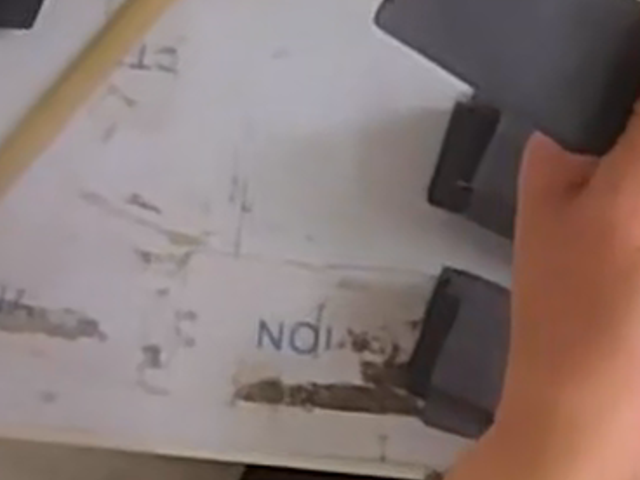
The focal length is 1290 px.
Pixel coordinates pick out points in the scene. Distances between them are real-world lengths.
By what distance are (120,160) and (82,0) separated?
0.072 m

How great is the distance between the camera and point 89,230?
52.8cm

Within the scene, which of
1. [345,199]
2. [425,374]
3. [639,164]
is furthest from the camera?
[345,199]

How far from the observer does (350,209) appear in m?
0.527

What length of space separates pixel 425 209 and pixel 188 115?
0.347 ft

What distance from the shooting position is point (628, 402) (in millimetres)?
323

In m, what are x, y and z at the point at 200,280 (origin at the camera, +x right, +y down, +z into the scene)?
(-0.048, 0.016, 0.524)

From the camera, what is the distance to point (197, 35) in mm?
545

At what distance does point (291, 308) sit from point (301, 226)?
0.034m

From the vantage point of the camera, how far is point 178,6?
54.9 centimetres

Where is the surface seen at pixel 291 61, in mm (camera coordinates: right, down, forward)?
(-12, -75, 542)

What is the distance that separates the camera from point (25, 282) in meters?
0.529

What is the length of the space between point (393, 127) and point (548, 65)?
0.200 meters

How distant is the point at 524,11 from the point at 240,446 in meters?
0.246

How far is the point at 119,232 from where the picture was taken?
527mm

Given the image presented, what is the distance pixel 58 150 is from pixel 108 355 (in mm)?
87

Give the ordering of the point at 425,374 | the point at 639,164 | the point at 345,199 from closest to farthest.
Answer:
the point at 639,164
the point at 425,374
the point at 345,199

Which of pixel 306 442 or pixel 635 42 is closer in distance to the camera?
pixel 635 42

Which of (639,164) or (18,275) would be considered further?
(18,275)

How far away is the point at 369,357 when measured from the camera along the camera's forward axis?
0.516 m

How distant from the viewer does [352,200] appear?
528 mm

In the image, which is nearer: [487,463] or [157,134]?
[487,463]

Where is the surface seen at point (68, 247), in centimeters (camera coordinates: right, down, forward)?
(-10.1, 0.3, 52.9)
